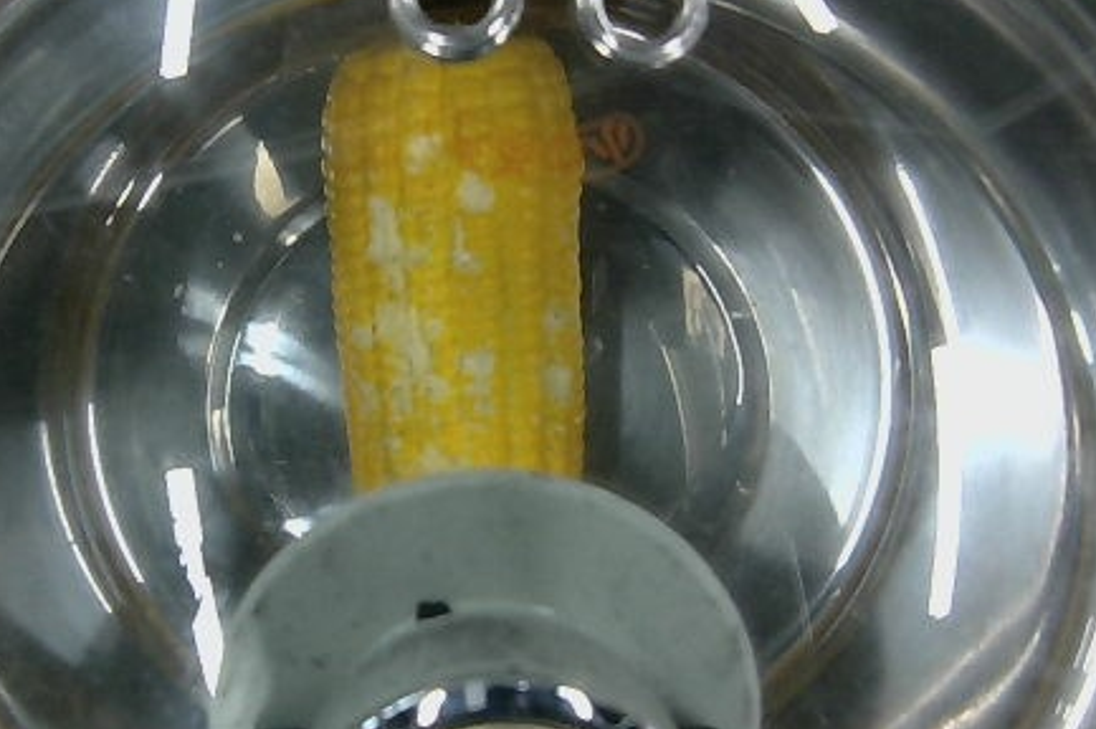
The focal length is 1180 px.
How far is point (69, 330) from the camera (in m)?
0.260
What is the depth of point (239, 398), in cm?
28.4
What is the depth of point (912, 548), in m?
0.263
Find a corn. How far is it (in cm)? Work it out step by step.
Pixel: (451, 155)
Edges: (331, 271), (579, 253)
Size in the image = sqrt((579 - 331)^2 + (271 - 253)^2) = 249 px
Actual size: about 4.9 cm
Distance = focal length * actual size / size in the image = 1180 * 4.9 / 249 = 23.2 cm
